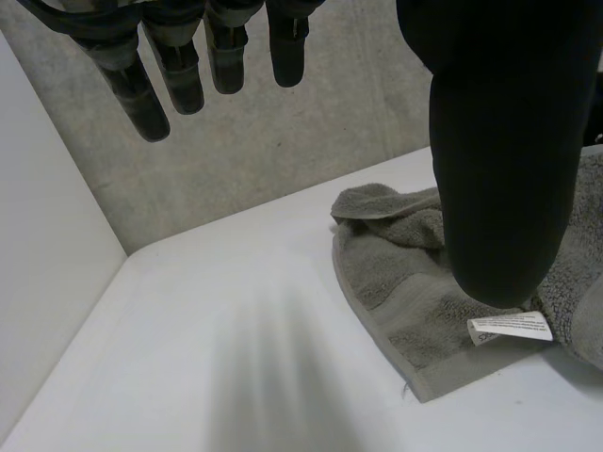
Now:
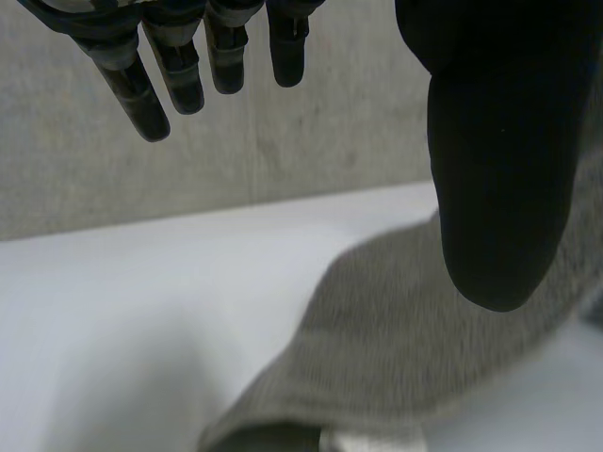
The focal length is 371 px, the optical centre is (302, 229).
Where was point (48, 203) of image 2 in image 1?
[229, 190]
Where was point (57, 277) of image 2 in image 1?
[252, 246]
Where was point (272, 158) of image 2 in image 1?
[401, 111]
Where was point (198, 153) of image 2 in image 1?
[333, 123]
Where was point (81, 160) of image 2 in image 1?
[245, 151]
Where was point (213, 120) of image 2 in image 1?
[341, 89]
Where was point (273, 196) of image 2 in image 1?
[407, 146]
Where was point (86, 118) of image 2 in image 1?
[242, 116]
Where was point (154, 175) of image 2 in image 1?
[300, 151]
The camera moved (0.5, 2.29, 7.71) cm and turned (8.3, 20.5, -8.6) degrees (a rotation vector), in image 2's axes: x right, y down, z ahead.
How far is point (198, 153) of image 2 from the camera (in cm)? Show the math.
Same point in image 1: (333, 123)
Lens distortion: small
Corrected for the turn = (333, 123) rotated by (-8.3, -20.5, 8.6) degrees = (211, 173)
Shift in y = 173 - 153 = 20 px
Pixels from centre = 173 - 229 = -56 px
Depth = (focal length × move down - pixels from centre × move ahead) / shift = (371 × 2.29 - (-56) × 7.71) / 20 = (849.59 - (-431.76)) / 20 = 1281.35 / 20 = 64.1 cm
